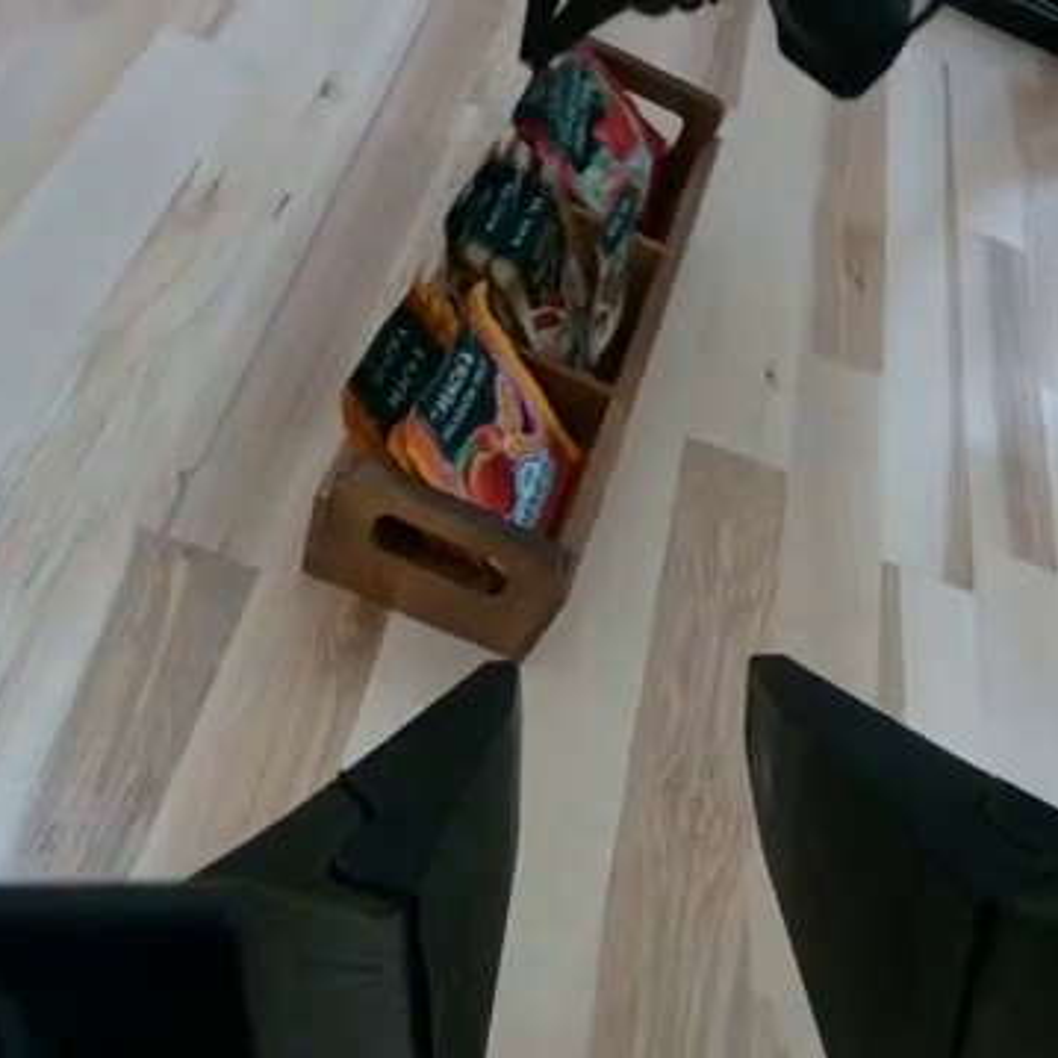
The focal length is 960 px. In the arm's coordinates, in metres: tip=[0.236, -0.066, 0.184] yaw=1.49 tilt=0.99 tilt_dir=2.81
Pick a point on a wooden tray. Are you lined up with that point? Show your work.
Wooden tray: pixel (417, 546)
Going straight down, the gripper lands at: (352, 980)
Offset right in the picture ≈ -0.001 m
Offset up in the picture ≈ 0.113 m
Picture right, in the arm's axes = (cos(yaw), sin(yaw)) = (cos(1.49), sin(1.49)) = (0.081, 0.997)
Picture up, in the arm's axes = (-sin(yaw), cos(yaw)) = (-0.997, 0.081)
Move = offset right × picture right + offset up × picture up = -0.001 × (0.081, 0.997) + 0.113 × (-0.997, 0.081) = (-0.113, 0.008) m
New position = tip + move = (0.236, -0.066) + (-0.113, 0.008) = (0.123, -0.058) m
Distance to move = √((-0.113)² + 0.008²) = 0.113 m
Lined up (within 0.02 m)? 0.113 ≥ 0.02, so no
